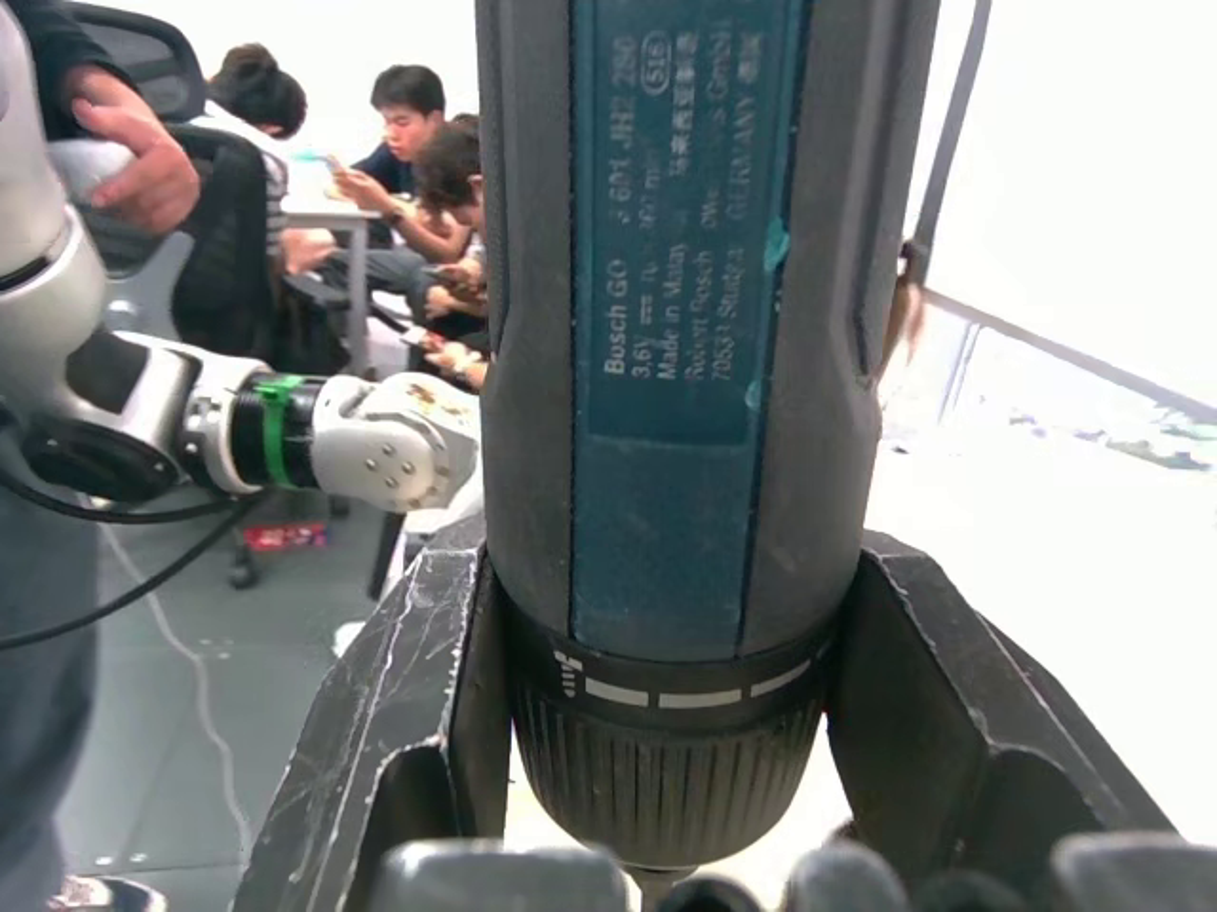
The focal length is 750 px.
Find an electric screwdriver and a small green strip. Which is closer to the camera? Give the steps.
Electric screwdriver: at (698, 162), depth ~ 5.6 cm
Small green strip: at (276, 390), depth ~ 36.1 cm
Compare the depths: 5.6 < 36.1
Closer to the camera: electric screwdriver
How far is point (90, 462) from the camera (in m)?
0.332
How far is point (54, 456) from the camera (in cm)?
33.0
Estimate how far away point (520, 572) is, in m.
0.071
